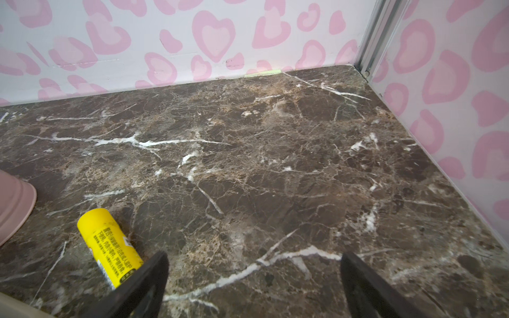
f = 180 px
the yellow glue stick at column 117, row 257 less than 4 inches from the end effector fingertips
no
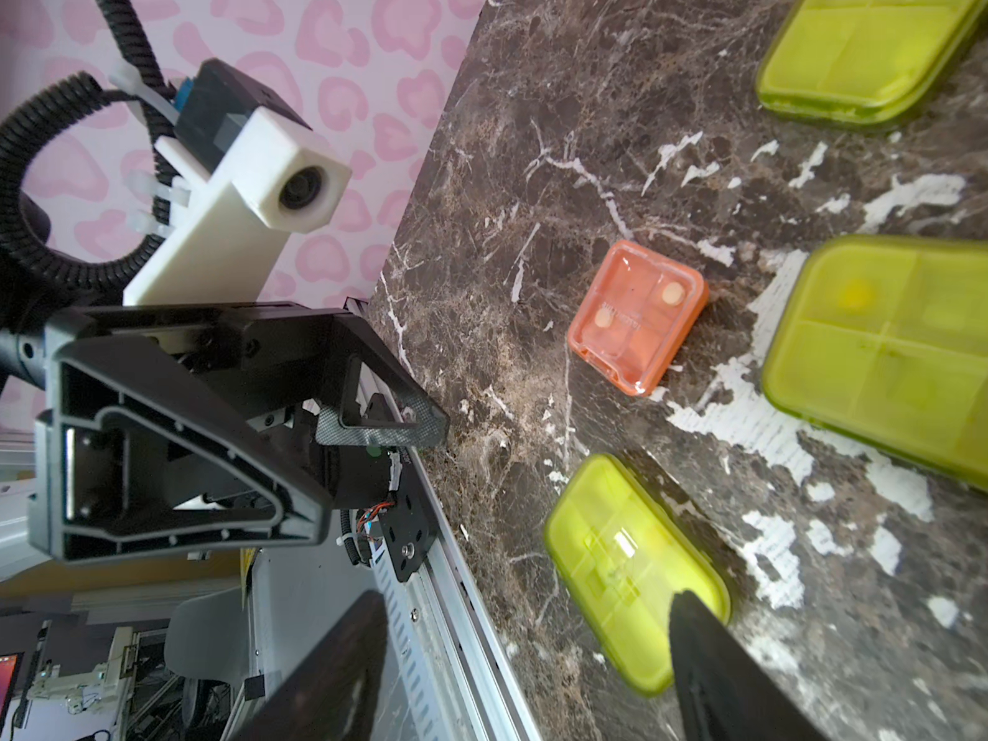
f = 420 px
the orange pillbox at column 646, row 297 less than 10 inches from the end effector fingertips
yes
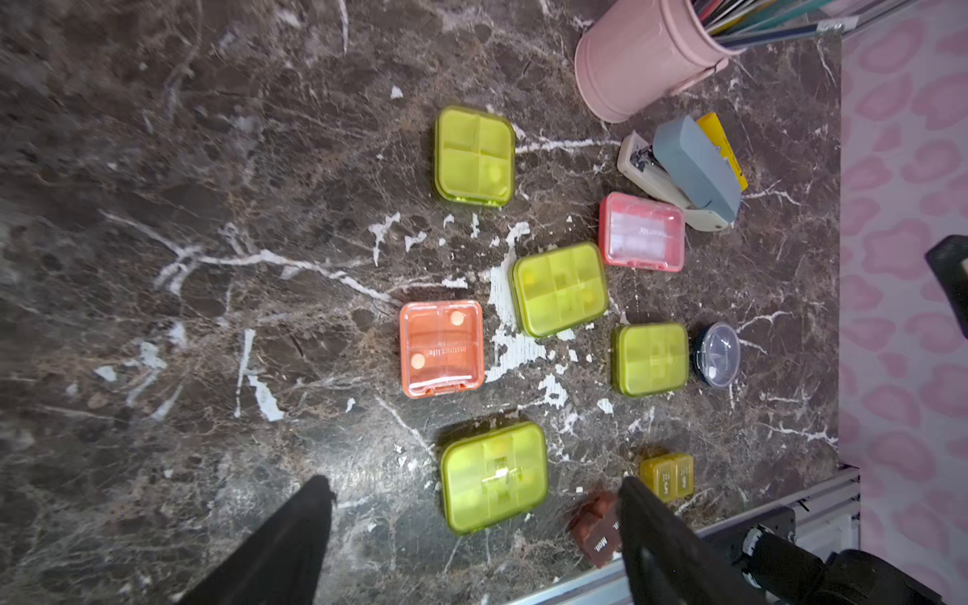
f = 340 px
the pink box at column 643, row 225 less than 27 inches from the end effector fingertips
yes
